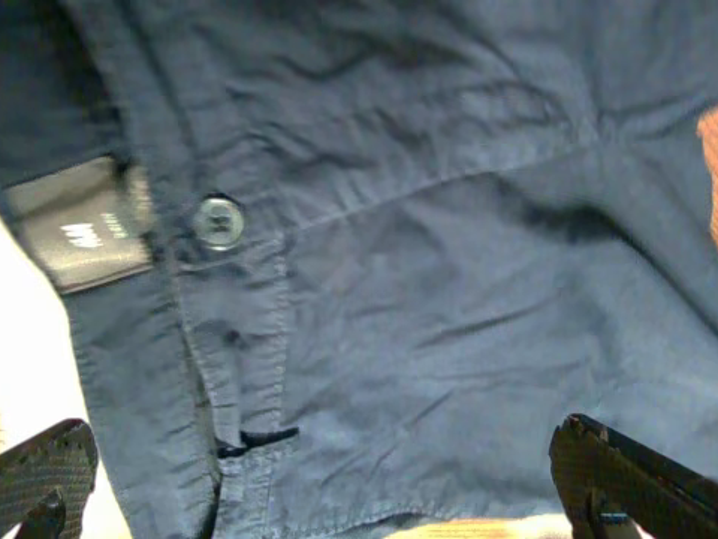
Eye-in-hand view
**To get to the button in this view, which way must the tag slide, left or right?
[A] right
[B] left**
A

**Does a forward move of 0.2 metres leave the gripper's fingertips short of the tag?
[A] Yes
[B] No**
B

